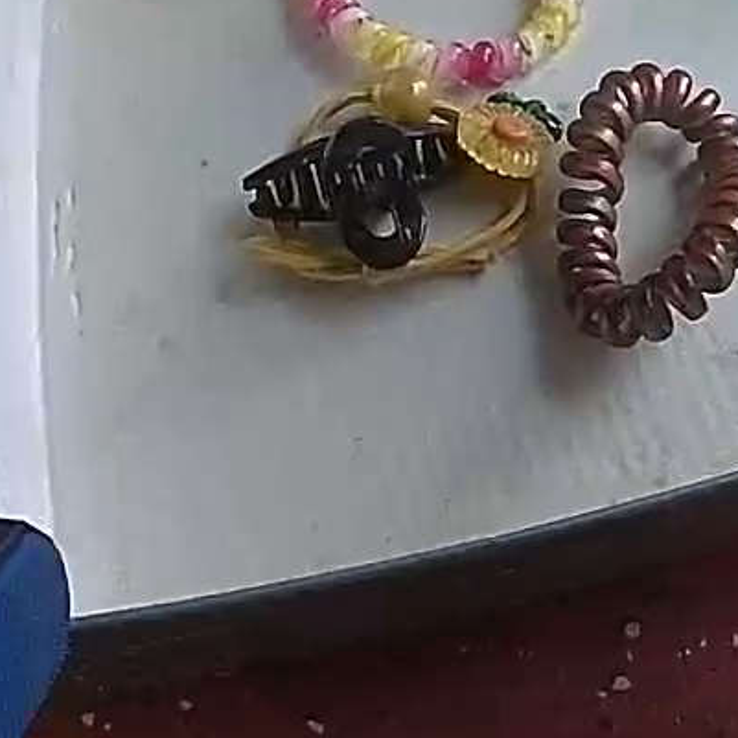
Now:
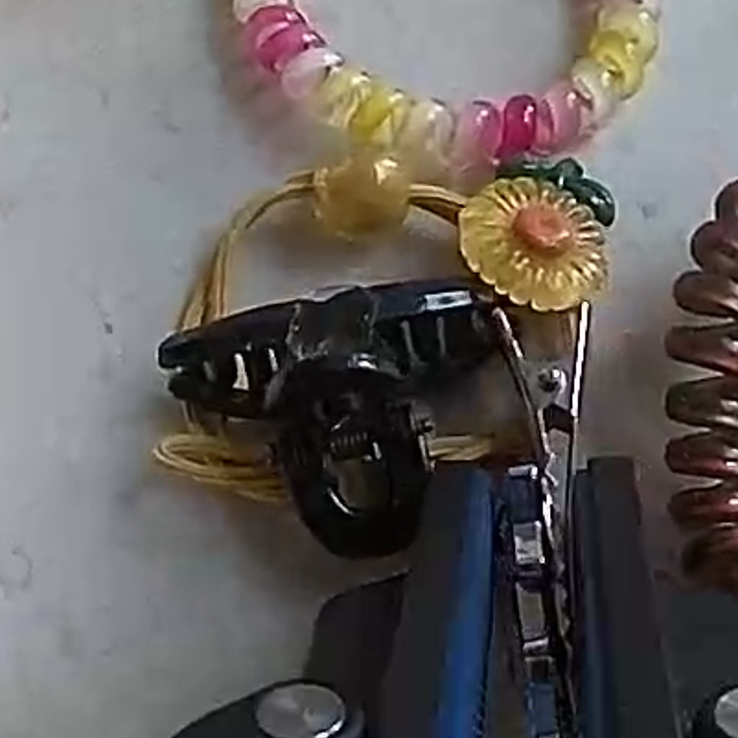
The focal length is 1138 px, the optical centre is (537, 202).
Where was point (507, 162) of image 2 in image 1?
[477, 86]
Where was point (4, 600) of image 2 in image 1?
[120, 328]
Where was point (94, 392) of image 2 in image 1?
[193, 206]
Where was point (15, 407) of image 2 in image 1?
[138, 214]
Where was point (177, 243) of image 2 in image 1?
[254, 122]
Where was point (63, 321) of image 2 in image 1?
[174, 165]
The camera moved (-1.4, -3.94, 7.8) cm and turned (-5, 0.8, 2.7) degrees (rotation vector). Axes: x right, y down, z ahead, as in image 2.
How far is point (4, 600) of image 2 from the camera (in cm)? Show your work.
Match in image 1: (120, 328)
Lens distortion: too large to triangulate
Depth ≈ 12.3 cm
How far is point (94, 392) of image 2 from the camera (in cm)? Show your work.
Match in image 1: (193, 206)
Lens distortion: too large to triangulate
Depth ≈ 13.8 cm
